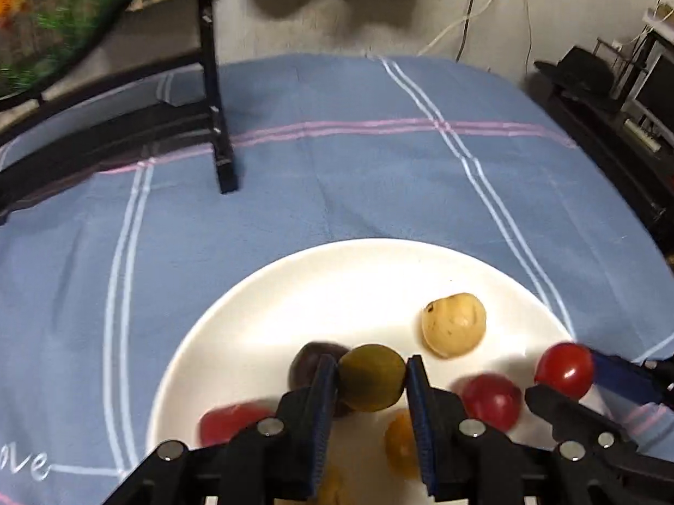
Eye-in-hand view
Which vertical rule-of-thirds line is the pale tan fruit at [454, 326] nearer to: right or left? Answer: right
Should the camera swing right or left to bring the black stand at [217, 97] toward the centre of the view? Answer: left
After a pan to centre the pale tan fruit at [454, 326] that stops halfway, on which side of centre does the pale tan fruit at [454, 326] remain, right or left? Answer: right
